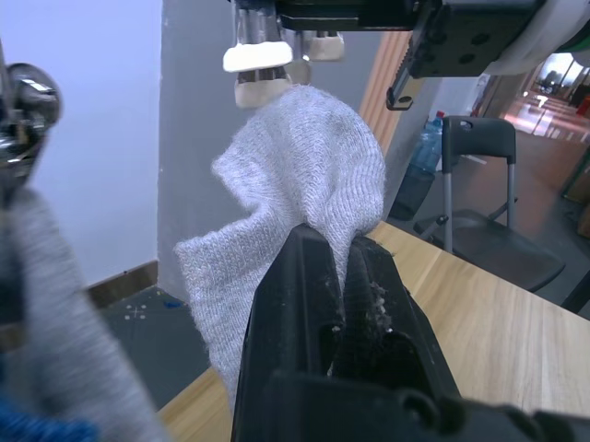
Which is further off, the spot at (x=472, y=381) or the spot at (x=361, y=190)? I think the spot at (x=472, y=381).
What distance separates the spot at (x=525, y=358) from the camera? Estimated at 339 millimetres.
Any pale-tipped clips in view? Yes
